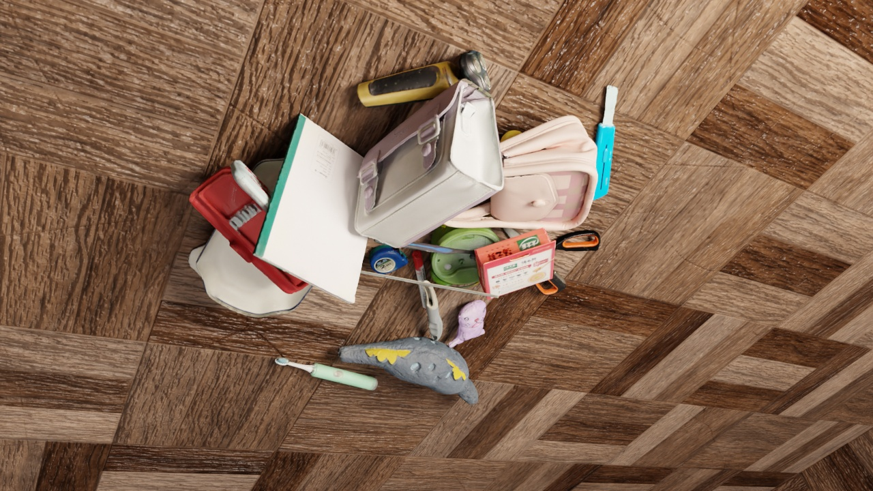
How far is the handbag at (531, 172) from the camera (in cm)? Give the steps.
Edges: (446, 222), (583, 221)
Physical size ≈ 19.6 cm
Size in pixels = √((583 - 446)² + (222 - 221)²) = 137 px
Focal length ≈ 630 px
Distance = focal length · physical size / size in pixels = 630 · 19.6 / 137 = 90.1 cm
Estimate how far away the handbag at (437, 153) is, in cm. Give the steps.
Edges: (353, 222), (497, 127)
Physical size ≈ 21.7 cm
Size in pixels = √((497 - 353)² + (222 - 127)²) = 173 px
Distance = focal length · physical size / size in pixels = 630 · 21.7 / 173 = 79.0 cm
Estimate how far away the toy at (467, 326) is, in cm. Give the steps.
Edges: (483, 300), (449, 346)
Physical size ≈ 10.8 cm
Size in pixels = √((483 - 449)² + (346 - 300)²) = 57 px
Distance = focal length · physical size / size in pixels = 630 · 10.8 / 57 = 119.4 cm
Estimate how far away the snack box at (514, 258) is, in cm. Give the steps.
Edges: (478, 275), (555, 250)
Physical size ≈ 12.3 cm
Size in pixels = √((555 - 478)² + (275 - 250)²) = 81 px
Distance = focal length · physical size / size in pixels = 630 · 12.3 / 81 = 95.7 cm
